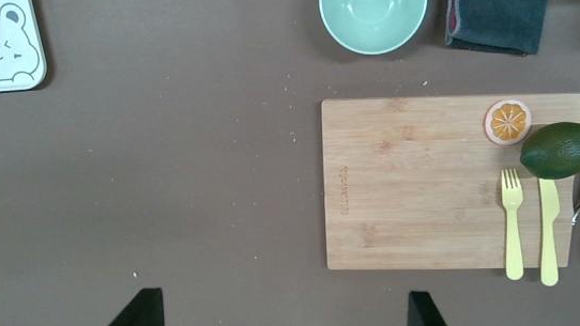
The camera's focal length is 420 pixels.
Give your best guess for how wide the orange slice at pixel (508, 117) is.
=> 56 mm or so.
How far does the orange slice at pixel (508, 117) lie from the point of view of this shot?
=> About 513 mm from the camera.
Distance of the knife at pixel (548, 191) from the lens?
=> It's about 532 mm away.
